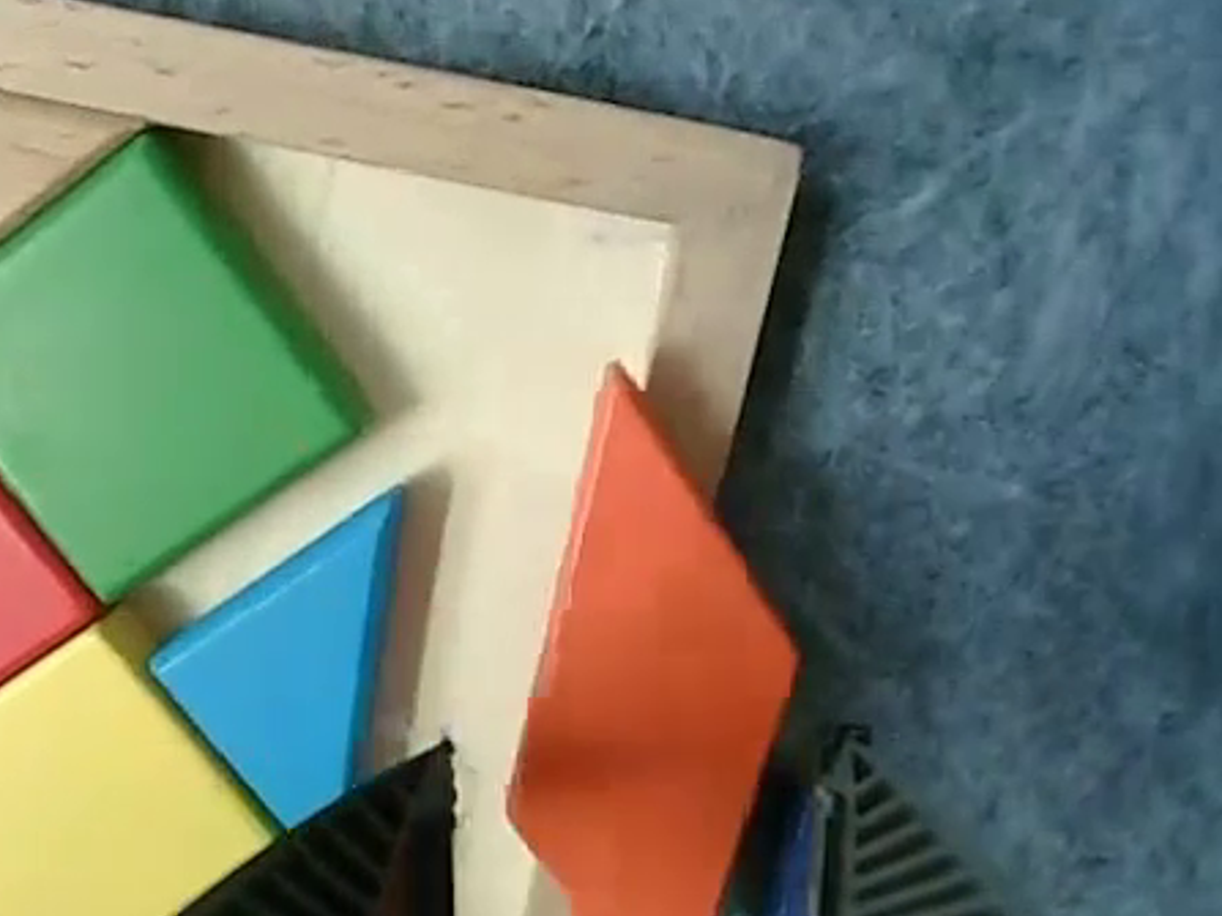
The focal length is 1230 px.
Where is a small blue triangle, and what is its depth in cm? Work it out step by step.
Location: (269, 674)
Edge pixels: (271, 573), (371, 720)
Size in pixels = √((371 - 271)² + (720 - 573)²) = 178 px
True size ≈ 2.0 cm
Distance = focal length × true size / size in pixels = 1230 × 2.0 / 178 = 13.8 cm
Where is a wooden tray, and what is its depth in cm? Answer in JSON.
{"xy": [487, 239], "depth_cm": 12.4}
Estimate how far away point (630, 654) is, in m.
0.120
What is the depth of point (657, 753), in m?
0.123
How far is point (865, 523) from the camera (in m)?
0.133
